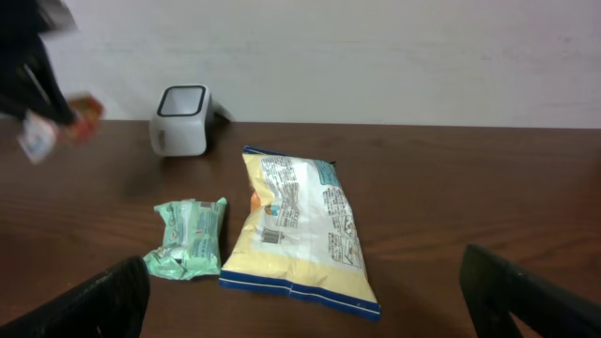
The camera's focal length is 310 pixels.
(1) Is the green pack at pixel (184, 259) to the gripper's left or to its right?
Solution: Left
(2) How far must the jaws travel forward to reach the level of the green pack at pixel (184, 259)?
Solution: About 5.7 in
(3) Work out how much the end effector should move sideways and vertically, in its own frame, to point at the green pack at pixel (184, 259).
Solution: Left by 4.1 in and down by 4.7 in
